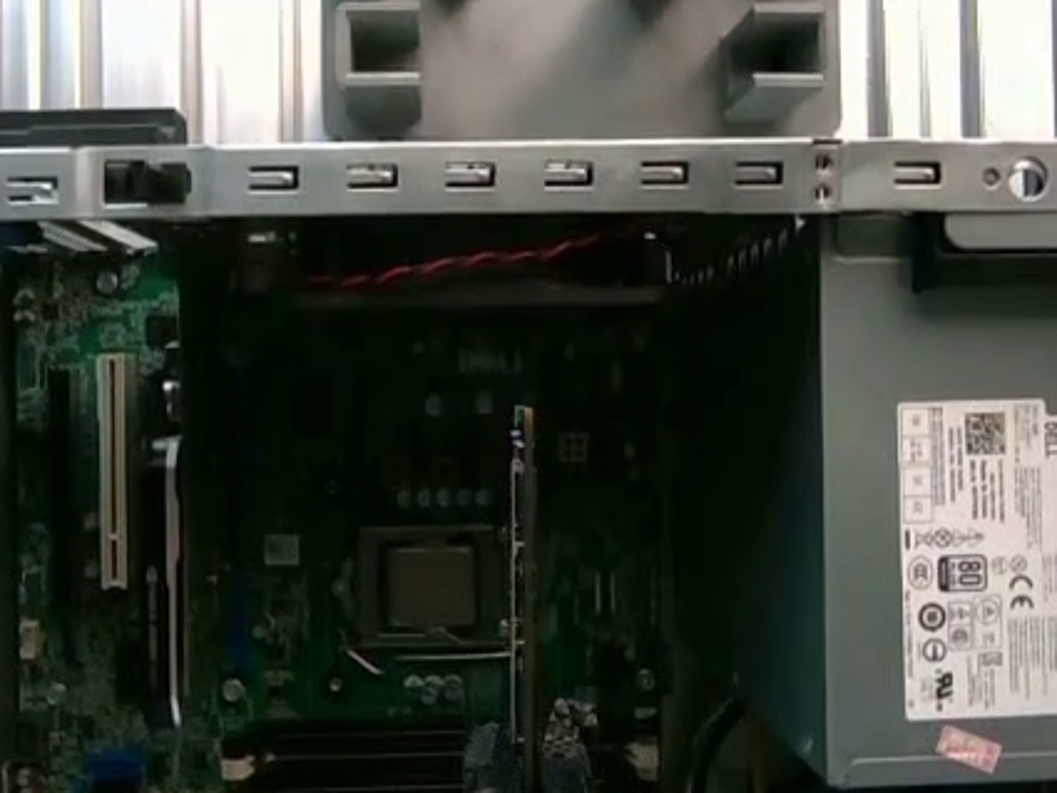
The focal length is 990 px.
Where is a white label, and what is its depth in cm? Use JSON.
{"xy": [988, 560], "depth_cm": 23.9}
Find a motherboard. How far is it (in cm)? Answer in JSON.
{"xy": [274, 627], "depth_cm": 37.2}
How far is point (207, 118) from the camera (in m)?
0.389
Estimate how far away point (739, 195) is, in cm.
22.6
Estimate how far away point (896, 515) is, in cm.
23.9
